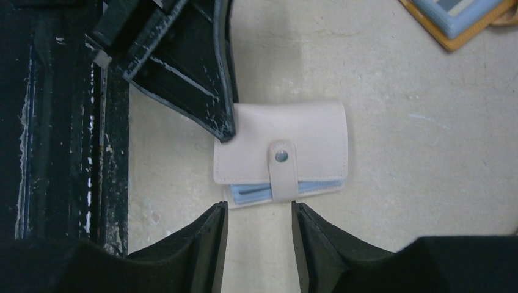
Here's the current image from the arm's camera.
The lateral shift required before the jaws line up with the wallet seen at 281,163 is 0.015 m to the right.
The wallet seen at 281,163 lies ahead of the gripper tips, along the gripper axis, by 0.046 m.
